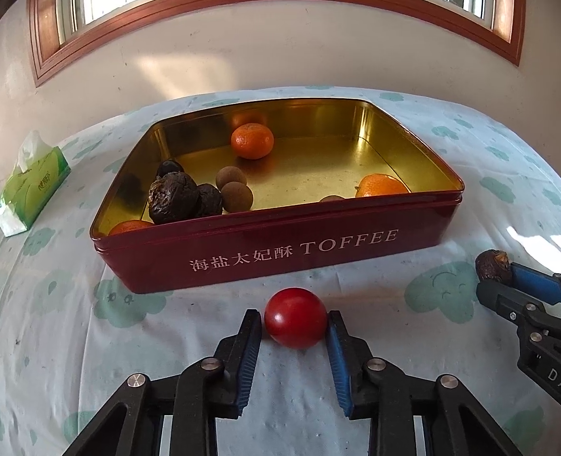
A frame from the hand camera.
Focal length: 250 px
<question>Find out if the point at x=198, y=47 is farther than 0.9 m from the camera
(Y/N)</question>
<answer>N</answer>
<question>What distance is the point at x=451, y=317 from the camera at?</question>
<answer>roughly 11.8 cm</answer>
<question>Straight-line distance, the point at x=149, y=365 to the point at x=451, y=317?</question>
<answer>roughly 18.0 cm</answer>
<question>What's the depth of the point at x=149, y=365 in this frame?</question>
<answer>roughly 10.8 cm</answer>
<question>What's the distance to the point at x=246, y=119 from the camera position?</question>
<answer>roughly 24.8 cm</answer>
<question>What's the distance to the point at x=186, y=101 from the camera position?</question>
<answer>roughly 43.3 cm</answer>
